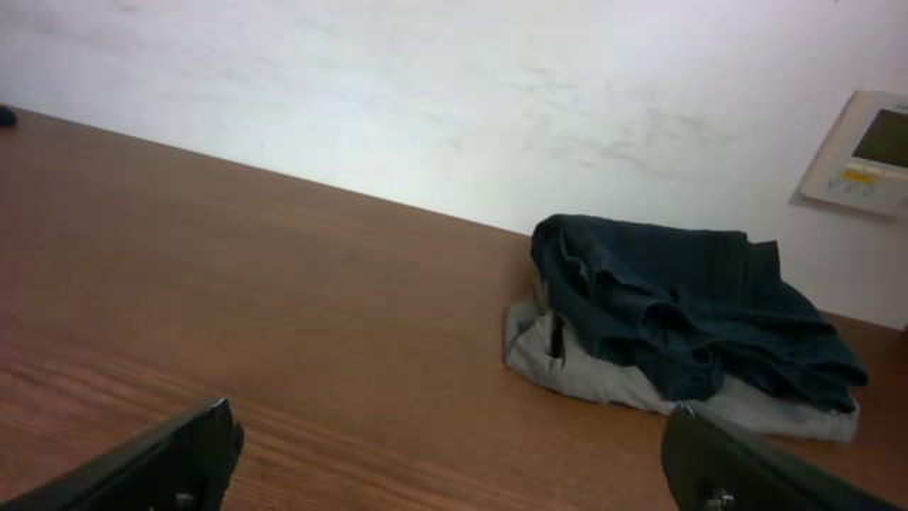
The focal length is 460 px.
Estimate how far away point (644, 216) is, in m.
0.59
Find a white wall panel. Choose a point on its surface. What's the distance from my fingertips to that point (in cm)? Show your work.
Where the fingertips would meet: at (448, 423), depth ≈ 9.5 cm
White wall panel: at (859, 169), depth ≈ 51.6 cm
Forward = object depth - fingertip depth = 51.6 - 9.5 = 42.1 cm
Right of the fingertips ≈ 46.3 cm
Down from the fingertips ≈ -13.0 cm
Straight-line distance = sqrt(forward^2 + right^2 + down^2) = sqrt(42.1^2 + 46.3^2 + (-13.0)^2) = 63.9 cm
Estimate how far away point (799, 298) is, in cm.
42.0
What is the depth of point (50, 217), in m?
0.45
